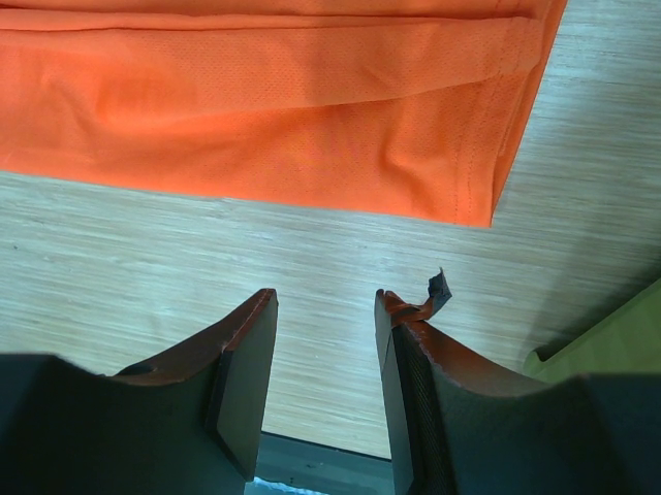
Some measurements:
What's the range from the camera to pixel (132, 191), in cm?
25.6
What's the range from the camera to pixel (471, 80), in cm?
15.7
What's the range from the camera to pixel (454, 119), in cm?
17.4
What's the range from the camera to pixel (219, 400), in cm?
7.6
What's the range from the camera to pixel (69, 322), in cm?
36.9
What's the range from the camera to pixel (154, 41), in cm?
18.0
